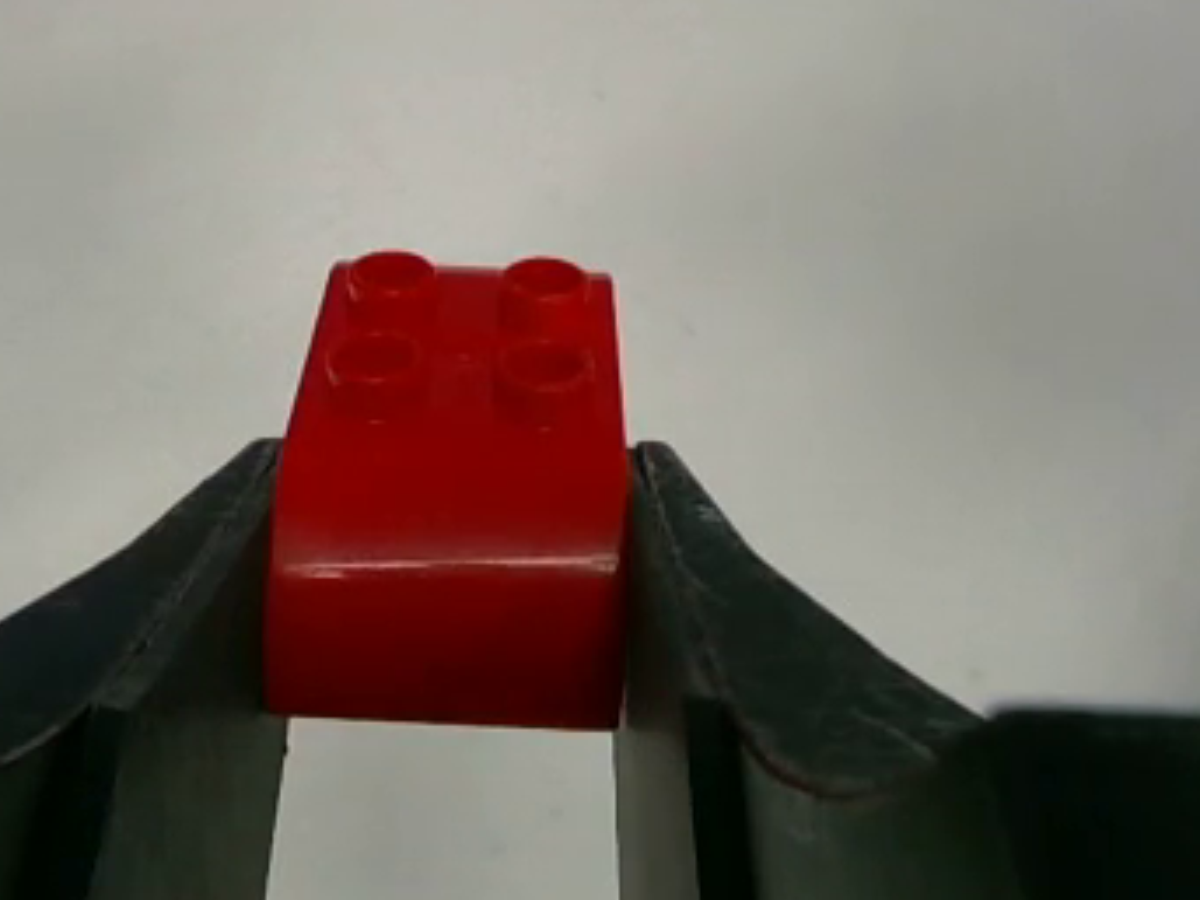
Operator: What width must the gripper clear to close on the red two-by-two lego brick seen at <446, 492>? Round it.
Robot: 3 centimeters
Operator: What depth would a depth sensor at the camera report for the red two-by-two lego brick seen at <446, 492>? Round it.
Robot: 12 centimeters
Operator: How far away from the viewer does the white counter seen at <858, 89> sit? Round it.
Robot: 42 centimeters
